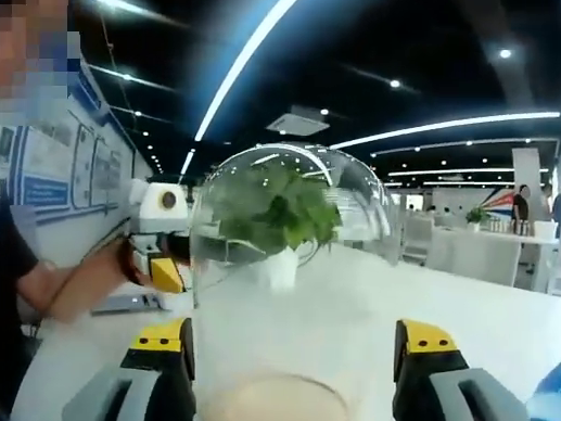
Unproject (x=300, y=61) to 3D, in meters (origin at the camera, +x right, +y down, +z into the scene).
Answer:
(0.224, -1.899, 2.472)

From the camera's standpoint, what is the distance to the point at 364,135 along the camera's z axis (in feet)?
13.628

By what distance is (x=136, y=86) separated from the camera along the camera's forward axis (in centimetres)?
282.1

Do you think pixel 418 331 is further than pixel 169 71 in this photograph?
No

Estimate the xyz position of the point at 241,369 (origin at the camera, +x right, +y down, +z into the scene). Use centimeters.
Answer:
(-5.9, 22.7, 26.8)

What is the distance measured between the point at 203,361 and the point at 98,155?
3.923m

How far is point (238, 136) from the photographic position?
489.7cm

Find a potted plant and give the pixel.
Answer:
(275, 221)

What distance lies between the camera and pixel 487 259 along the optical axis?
0.605 metres

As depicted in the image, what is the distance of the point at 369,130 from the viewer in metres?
3.982

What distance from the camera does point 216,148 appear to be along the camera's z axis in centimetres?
533.4

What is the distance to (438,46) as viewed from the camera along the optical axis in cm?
156.8

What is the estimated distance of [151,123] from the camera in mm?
4133

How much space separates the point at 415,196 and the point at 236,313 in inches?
204.82

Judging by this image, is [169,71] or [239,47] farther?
[169,71]

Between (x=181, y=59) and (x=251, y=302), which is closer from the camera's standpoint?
(x=251, y=302)

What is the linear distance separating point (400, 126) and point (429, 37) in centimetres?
216.6

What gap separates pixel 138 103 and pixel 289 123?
2.925 m
